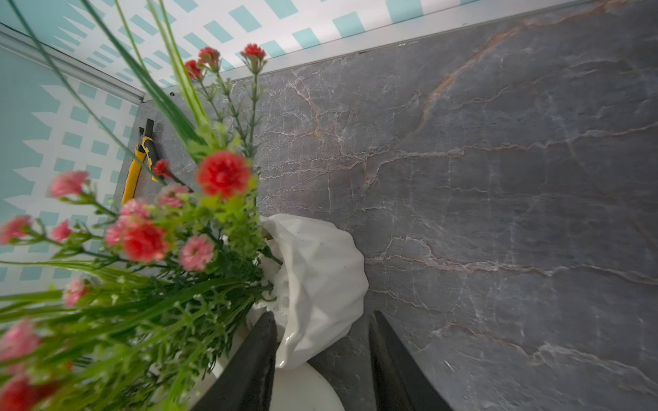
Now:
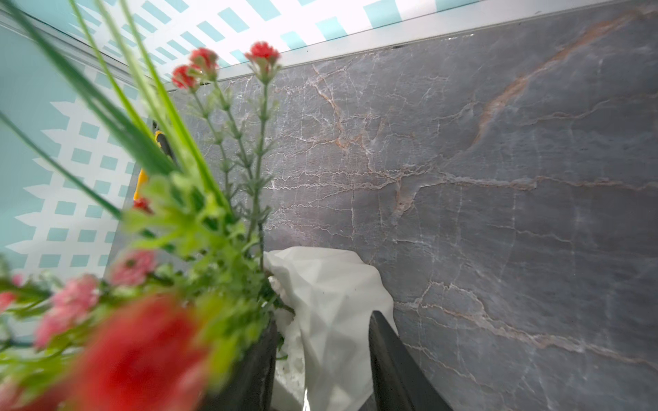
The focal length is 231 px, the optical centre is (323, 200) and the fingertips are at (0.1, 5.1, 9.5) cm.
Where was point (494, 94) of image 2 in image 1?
[433, 86]
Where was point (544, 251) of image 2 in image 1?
[470, 201]
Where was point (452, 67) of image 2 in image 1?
[402, 67]
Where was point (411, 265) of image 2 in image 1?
[376, 227]
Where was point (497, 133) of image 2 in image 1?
[436, 116]
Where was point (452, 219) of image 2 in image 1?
[406, 186]
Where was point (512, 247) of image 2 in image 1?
[449, 201]
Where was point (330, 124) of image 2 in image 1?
[308, 119]
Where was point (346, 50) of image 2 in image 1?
[320, 56]
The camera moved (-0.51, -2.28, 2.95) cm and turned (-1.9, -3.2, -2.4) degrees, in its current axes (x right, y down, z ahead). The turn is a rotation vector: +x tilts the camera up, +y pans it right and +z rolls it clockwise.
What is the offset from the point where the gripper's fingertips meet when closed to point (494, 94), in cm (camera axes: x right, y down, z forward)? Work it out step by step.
Match in image 1: (433, 86)
Lens distortion: small
Corrected for the turn = (433, 86) rotated by (1.9, 3.2, 2.4) degrees = (456, 78)
Disparity in x = 456 − 494 = -38 px
Pixels from centre = 456 − 323 = 133 px
Depth = (focal length × move right − pixels from centre × move ahead) / disparity = (231 × (-0.51) − 133 × 2.95) / (-38) = (-117.81 − 392.35) / (-38) = -510.16 / (-38) = 13.4 cm
Right of the camera ≈ 9.9 cm
Down from the camera ≈ -5.8 cm
Offset = (right, down, depth) − fingertips = (9.9, -5.8, 13.4) − (0.1, 5.1, 9.5) = (9.8, -10.9, 3.9) cm
Between the fingers? no
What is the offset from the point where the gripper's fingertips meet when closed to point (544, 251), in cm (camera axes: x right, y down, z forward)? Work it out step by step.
Match in image 1: (470, 201)
Lens distortion: small
Corrected for the turn = (470, 201) rotated by (1.9, 3.2, 2.4) degrees = (489, 200)
Disparity in x = 489 − 544 = -55 px
Pixels from centre = 489 − 323 = 166 px
Depth = (focal length × move right − pixels from centre × move ahead) / disparity = (231 × (-0.51) − 166 × 2.95) / (-55) = (-117.81 − 489.7) / (-55) = -607.51 / (-55) = 11.0 cm
Right of the camera ≈ 10.6 cm
Down from the camera ≈ 2.3 cm
Offset = (right, down, depth) − fingertips = (10.6, 2.3, 11.0) − (0.1, 5.1, 9.5) = (10.5, -2.8, 1.5) cm
Between the fingers? no
